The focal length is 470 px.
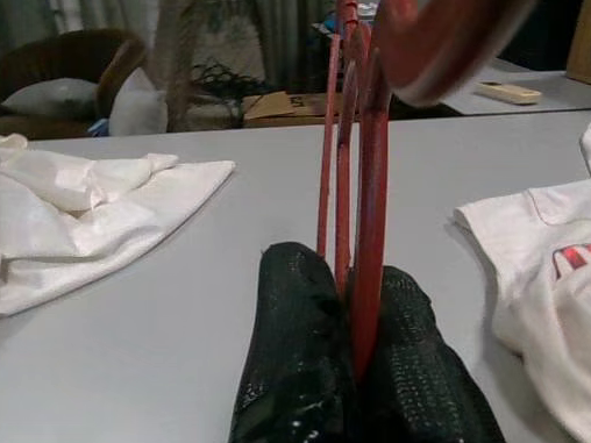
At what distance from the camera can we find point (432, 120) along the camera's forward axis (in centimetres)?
71.2

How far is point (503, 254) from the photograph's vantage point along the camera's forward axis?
35.0cm

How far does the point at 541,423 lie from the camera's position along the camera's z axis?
0.223m

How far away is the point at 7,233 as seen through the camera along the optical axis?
34.0 cm

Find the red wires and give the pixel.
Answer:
(343, 198)

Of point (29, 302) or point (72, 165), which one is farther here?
point (72, 165)

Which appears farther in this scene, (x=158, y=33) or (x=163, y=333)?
(x=158, y=33)

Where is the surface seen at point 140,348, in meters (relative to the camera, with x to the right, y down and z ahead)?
(-0.095, 0.078, 0.286)

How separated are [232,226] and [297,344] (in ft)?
1.188

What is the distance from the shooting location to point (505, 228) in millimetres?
385

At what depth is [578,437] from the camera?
19.4 centimetres

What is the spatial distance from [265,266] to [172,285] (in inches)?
10.98

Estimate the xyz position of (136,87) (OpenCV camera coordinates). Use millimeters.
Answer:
(-418, -351, 1252)

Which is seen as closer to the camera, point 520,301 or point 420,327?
point 420,327

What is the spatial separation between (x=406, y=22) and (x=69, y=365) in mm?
285

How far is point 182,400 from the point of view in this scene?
0.811ft

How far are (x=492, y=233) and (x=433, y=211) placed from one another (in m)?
0.067

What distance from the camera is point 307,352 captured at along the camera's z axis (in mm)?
59
